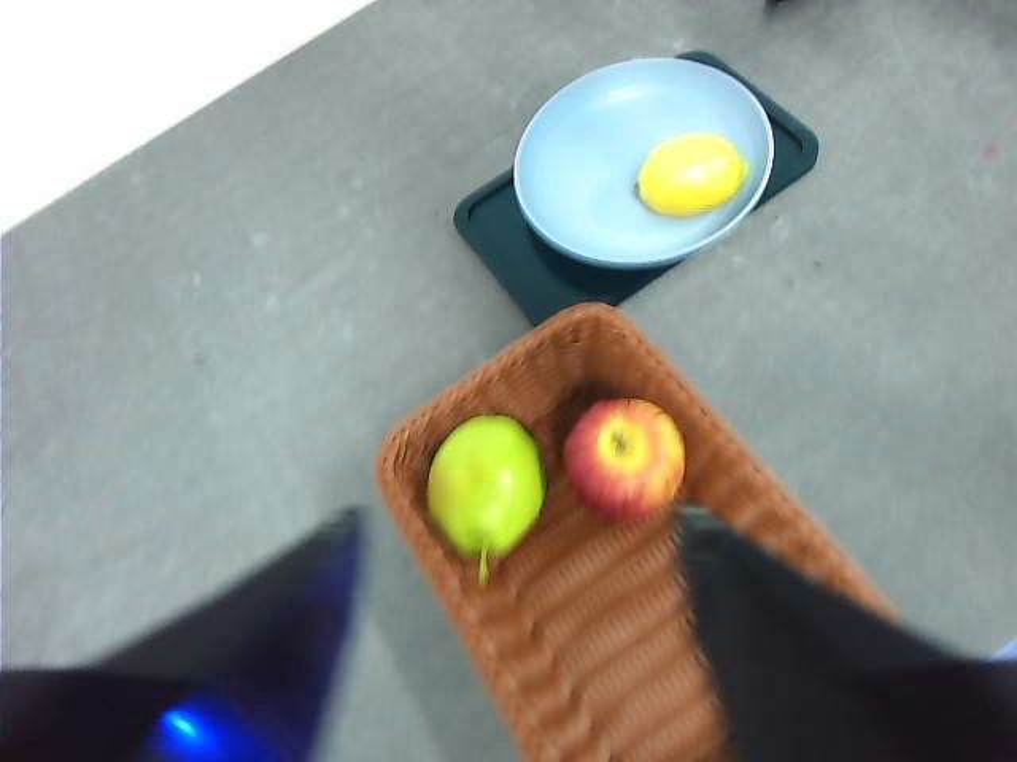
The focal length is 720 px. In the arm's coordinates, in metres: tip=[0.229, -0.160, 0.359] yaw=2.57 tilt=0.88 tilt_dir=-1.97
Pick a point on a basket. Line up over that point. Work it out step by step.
Basket: at (634, 637)
Spot straight below the gripper: (645, 705)
Error right in the picture ~ -0.003 m
Error up in the picture ~ 0.038 m
Picture right, in the arm's axes = (cos(yaw), sin(yaw)) = (cos(2.57), sin(2.57)) = (-0.841, 0.541)
Picture up, in the arm's axes = (-sin(yaw), cos(yaw)) = (-0.541, -0.841)
Move = error right * picture right + error up * picture up = -0.003 * (-0.841, 0.541) + 0.038 * (-0.541, -0.841) = (-0.018, -0.034) m
Target = tip + move = (0.229, -0.160) + (-0.018, -0.034) = (0.211, -0.194) m
Length of the move = sqrt((-0.018)**2 + (-0.034)**2) = 0.038 m
Lined up already (within 0.02 m)? 0.038 >= 0.02, so no
